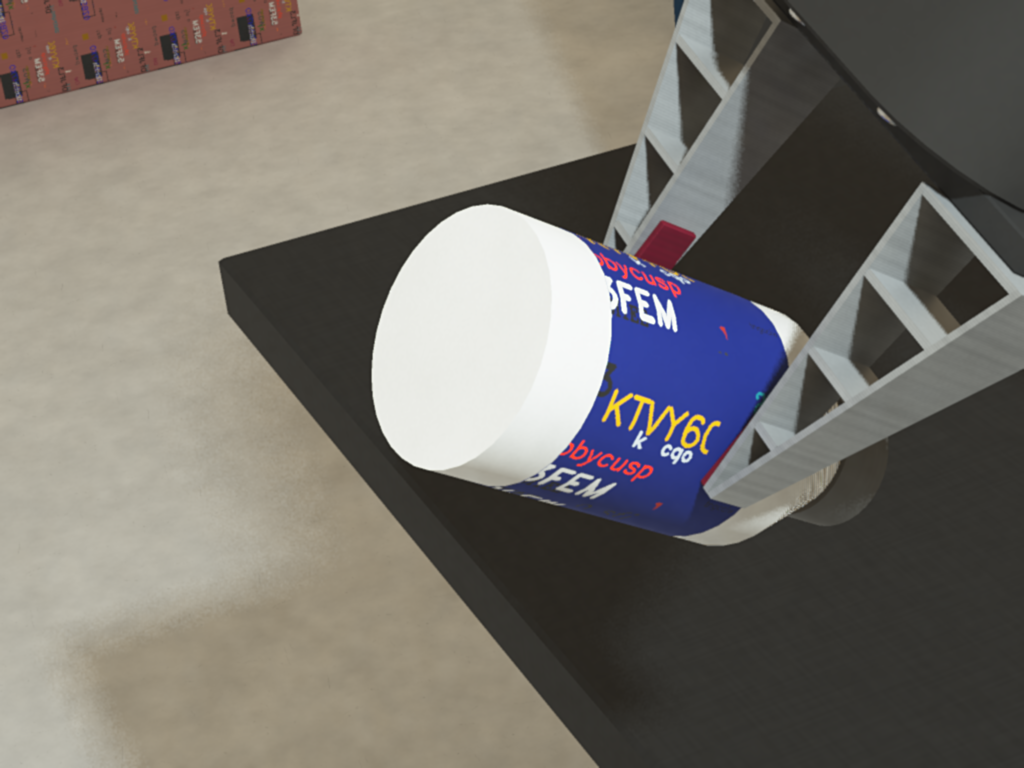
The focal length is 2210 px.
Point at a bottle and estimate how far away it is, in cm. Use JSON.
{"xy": [589, 380], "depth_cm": 40.3}
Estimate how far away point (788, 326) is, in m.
0.45
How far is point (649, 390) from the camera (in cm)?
41.2
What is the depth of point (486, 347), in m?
0.41
